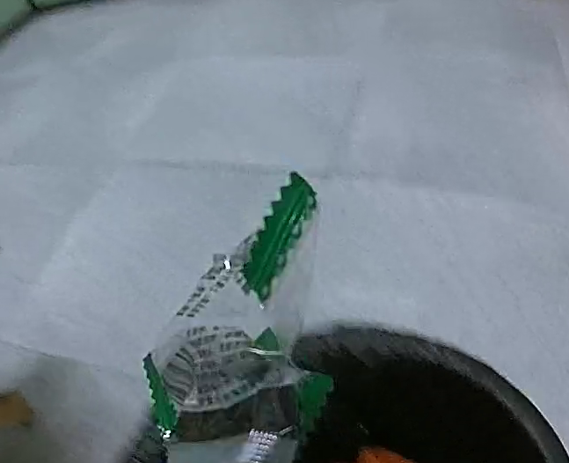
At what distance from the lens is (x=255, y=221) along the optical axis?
3.120ft

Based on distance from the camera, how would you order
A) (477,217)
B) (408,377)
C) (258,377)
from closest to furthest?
(258,377) → (408,377) → (477,217)

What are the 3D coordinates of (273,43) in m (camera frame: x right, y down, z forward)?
(-0.017, -0.534, 1.466)

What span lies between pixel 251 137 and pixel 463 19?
816 mm

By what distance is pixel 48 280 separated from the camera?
929mm

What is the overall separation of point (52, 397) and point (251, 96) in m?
0.825

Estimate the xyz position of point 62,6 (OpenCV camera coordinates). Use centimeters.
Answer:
(-97.4, -110.3, 223.4)

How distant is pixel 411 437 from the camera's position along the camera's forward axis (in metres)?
0.403

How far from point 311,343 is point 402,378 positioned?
73 millimetres

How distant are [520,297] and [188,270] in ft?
1.751

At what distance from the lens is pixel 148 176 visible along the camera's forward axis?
1.103 meters

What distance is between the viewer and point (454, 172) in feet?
3.200

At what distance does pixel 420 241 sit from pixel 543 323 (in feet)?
0.786

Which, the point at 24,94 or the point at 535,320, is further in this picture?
the point at 24,94

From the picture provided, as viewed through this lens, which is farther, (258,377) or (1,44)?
(1,44)

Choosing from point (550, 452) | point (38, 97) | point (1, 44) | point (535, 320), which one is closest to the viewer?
point (550, 452)

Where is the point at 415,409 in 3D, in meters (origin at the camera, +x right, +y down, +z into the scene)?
(0.103, 0.131, 0.389)

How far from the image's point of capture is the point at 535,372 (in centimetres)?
66.6

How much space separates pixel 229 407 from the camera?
0.319 feet

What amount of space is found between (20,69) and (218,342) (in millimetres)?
2014

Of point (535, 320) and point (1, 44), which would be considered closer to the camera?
point (535, 320)

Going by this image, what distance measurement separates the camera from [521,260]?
0.809 metres

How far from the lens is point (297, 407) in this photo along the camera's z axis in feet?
0.329
